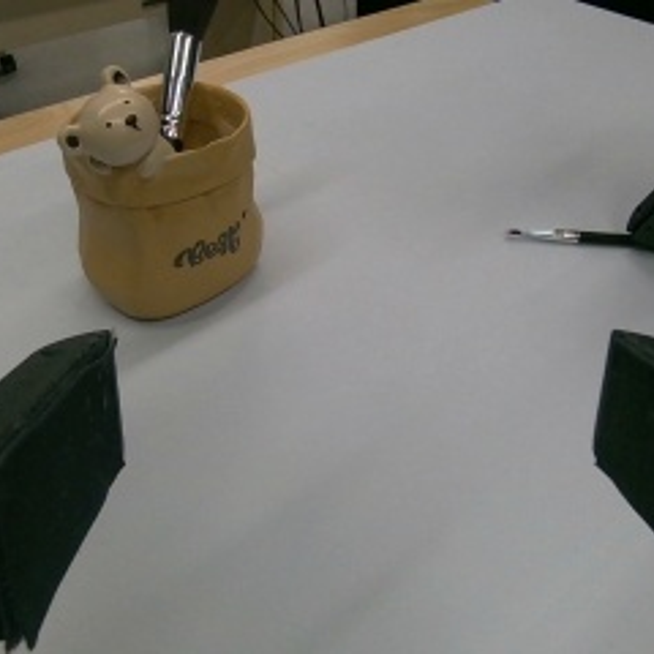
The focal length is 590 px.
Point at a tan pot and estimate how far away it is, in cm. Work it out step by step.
Position in the image: (170, 224)
Endpoints: (79, 216), (251, 189)
Size in pixels = sqrt((251 - 79)^2 + (216 - 189)^2) = 174 px
True size ≈ 7.3 cm
Distance = focal length * true size / size in pixels = 590 * 7.3 / 174 = 24.8 cm
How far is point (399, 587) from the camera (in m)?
0.185
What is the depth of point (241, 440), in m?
0.225
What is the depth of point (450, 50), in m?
0.502
